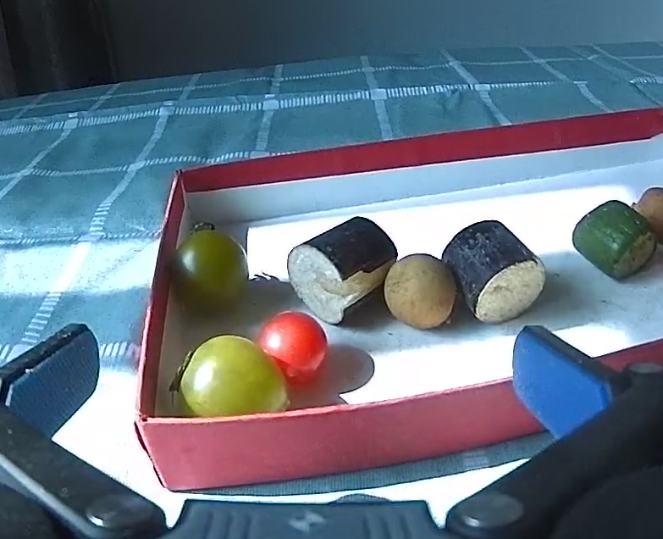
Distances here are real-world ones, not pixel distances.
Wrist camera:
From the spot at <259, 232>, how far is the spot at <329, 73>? roughly 32.5 cm
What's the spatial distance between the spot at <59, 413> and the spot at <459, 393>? That's roughly 10.8 cm.
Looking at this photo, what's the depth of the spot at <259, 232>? About 32.8 cm.
